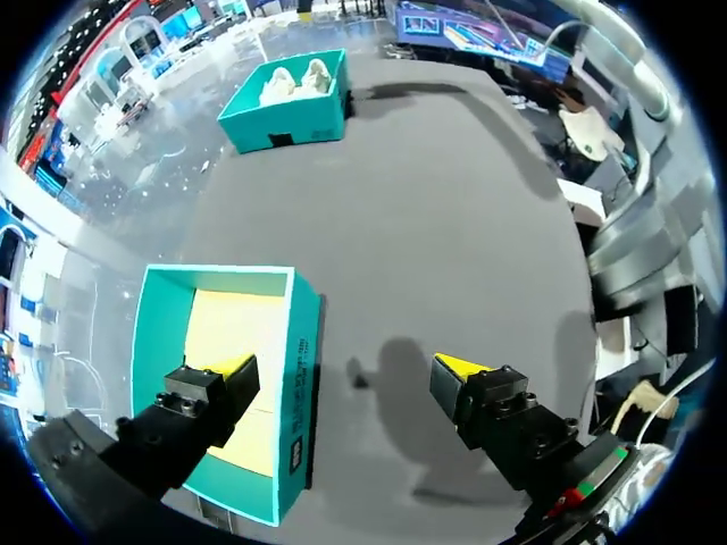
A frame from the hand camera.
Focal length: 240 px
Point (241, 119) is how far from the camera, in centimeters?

44.9 cm

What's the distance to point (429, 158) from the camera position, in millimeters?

499 mm

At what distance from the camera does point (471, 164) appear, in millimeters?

486 mm

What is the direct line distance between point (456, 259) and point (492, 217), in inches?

5.4 in

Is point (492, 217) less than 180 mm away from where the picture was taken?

No

